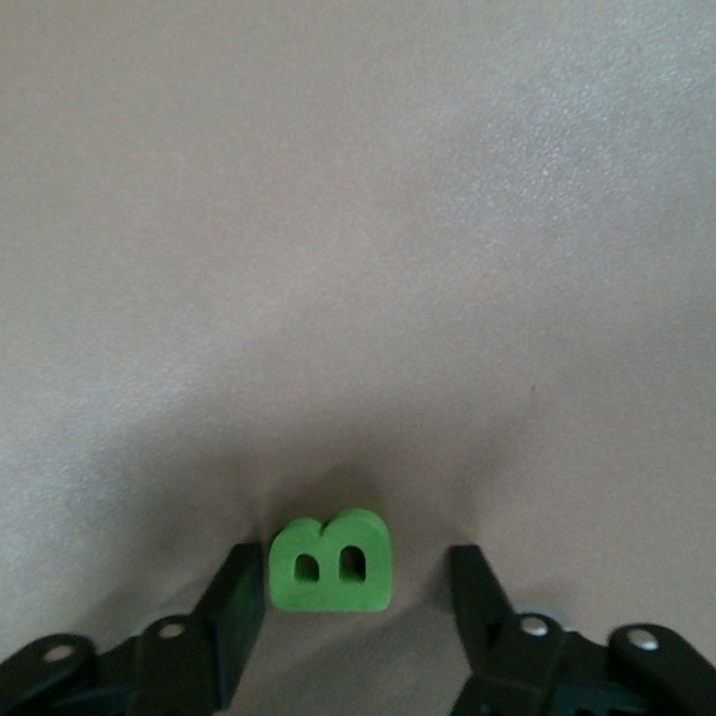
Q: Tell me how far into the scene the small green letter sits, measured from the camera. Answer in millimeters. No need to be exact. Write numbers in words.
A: One hundred forty-five millimetres.
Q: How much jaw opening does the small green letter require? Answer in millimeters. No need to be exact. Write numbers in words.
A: Thirty-one millimetres.
